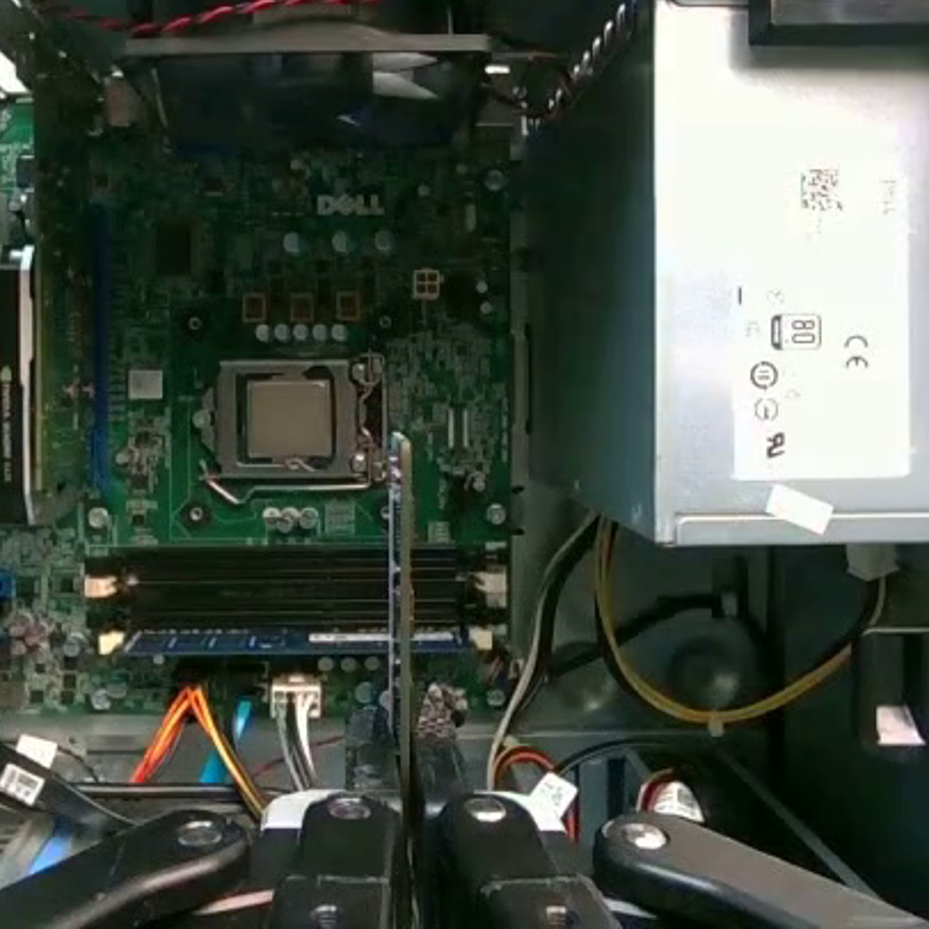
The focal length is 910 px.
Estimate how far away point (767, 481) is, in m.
0.217
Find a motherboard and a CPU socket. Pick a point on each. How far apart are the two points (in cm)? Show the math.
Motherboard: at (165, 355), depth ≈ 35.8 cm
CPU socket: at (282, 419), depth ≈ 35.3 cm
Difference across the image ≈ 5.3 cm
Depth difference = 35.8 − 35.3 = 0.5 cm
Total distance = √(difference across the image² + depth difference²) = √(5.3² + 0.5²) = 5.3 cm
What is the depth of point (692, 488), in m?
0.217
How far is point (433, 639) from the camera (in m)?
0.337
